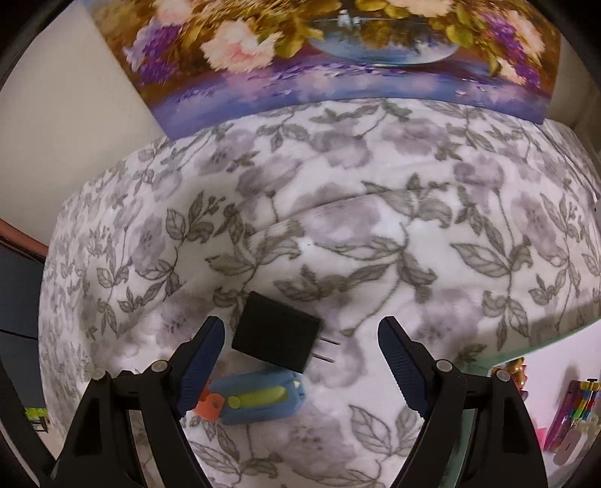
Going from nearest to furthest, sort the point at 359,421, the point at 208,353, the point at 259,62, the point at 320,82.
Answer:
the point at 208,353, the point at 359,421, the point at 259,62, the point at 320,82

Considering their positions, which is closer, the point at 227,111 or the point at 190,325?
the point at 190,325

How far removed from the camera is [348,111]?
21.4 cm

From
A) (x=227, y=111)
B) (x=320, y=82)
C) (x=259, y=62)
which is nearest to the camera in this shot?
(x=259, y=62)

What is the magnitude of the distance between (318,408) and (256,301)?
92mm

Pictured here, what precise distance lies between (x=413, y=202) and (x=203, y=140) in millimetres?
253

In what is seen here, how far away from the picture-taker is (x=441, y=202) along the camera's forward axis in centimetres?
16.1

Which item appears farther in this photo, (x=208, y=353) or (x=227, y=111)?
(x=227, y=111)

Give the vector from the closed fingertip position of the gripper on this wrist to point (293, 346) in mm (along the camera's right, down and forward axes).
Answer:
(-5, 18, 6)

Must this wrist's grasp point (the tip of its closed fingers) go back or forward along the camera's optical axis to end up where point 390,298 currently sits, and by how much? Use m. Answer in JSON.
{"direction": "forward", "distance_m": 0.020}

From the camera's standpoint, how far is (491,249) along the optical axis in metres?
0.143

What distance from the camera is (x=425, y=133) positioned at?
18.6 cm

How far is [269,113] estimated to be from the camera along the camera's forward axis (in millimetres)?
238

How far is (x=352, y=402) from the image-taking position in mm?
138

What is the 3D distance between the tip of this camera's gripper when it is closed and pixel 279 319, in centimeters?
1.7

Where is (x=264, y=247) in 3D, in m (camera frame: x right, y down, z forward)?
(-0.026, -0.008, 0.173)

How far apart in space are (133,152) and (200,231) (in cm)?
26.8

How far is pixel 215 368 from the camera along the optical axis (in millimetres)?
166

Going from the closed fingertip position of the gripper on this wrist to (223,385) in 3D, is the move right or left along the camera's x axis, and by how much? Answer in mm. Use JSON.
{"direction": "left", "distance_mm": 57}

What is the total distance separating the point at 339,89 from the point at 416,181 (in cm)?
14.4

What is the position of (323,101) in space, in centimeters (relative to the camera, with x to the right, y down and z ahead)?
(2.8, -18.5, 22.7)

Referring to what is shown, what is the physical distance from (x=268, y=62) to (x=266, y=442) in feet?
1.185

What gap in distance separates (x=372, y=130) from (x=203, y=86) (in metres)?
0.204

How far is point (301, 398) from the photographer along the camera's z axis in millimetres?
144

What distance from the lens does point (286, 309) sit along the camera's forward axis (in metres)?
0.142

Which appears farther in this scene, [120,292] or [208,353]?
[120,292]

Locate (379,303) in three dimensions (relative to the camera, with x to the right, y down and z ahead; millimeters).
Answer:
(55, 31, 151)
